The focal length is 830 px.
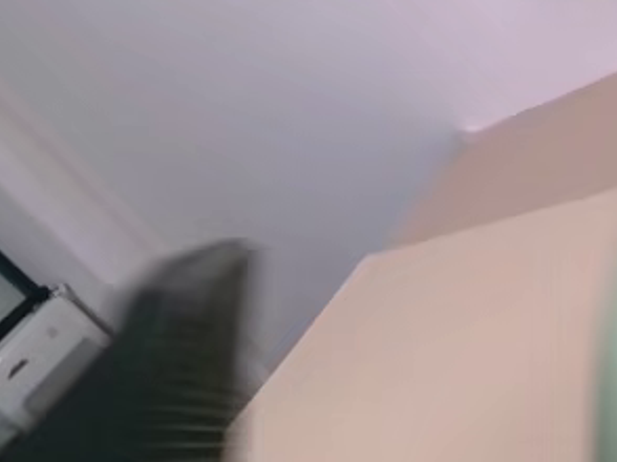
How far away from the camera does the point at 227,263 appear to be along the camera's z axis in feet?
0.313

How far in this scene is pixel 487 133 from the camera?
3.087 feet

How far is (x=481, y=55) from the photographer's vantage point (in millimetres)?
859

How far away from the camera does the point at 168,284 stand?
0.292 feet

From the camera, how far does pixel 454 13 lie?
840 millimetres

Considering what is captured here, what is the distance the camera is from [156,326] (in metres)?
0.081

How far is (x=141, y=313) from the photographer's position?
84 millimetres

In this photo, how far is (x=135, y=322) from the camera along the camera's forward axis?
0.272 ft

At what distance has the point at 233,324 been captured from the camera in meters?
0.093
